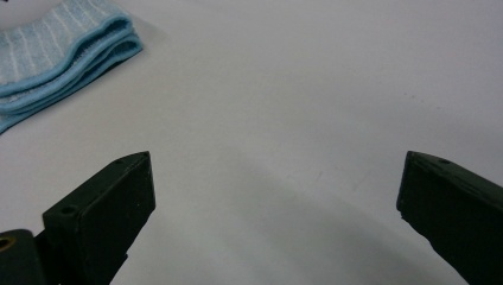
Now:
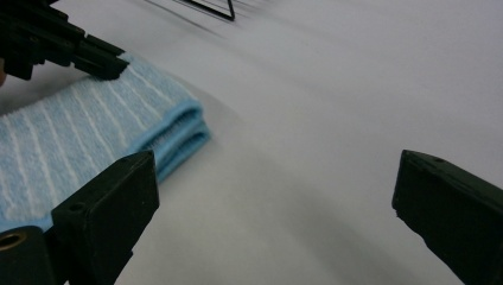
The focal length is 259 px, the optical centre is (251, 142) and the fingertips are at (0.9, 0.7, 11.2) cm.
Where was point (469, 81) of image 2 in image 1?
out of view
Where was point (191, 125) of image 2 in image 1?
[122, 32]
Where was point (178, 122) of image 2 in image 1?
[111, 30]
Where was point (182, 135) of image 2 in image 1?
[114, 39]
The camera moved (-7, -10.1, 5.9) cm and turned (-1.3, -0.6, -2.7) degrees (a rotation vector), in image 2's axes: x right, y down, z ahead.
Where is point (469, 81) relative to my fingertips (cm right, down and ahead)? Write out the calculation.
Match in image 1: out of view, so can't triangulate
Estimated depth ~ 18.3 cm
Right of the camera ~ 15.6 cm
Down from the camera ~ -4.4 cm
Offset = (right, down, depth) - fingertips = (15.6, -4.4, 18.3) - (0.9, 0.7, 11.2) = (14.7, -5.1, 7.1) cm
Would the fingertips close on that exact spot? no
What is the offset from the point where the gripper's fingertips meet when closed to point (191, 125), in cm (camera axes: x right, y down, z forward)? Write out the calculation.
Match in image 1: (122, 32)
Lens distortion: small
Without the rotation = (122, 32) rotated by (1.3, 0.6, 2.7) degrees = (130, 20)
Parallax in y = 20 - 125 = -105 px
Pixels from centre = 20 - 142 = -122 px
Depth = (focal length * move down - pixels from centre * move ahead) / parallax = (259 * (-10.1) - (-122) * 5.9) / (-105) = (-2615.9 - (-719.8)) / (-105) = -1896.1 / (-105) = 18.1 cm
Right of the camera = (x - centre x) * depth / focal length = (191 - 251) * 18.1 / 259 = -4.2 cm
Down from the camera = (y - centre y) * depth / focal length = (125 - 142) * 18.1 / 259 = -1.2 cm
Offset = (right, down, depth) - fingertips = (-4.2, -1.2, 18.1) - (0.9, 0.7, 11.2) = (-5.1, -1.9, 6.9) cm
Would the fingertips close on that exact spot? no
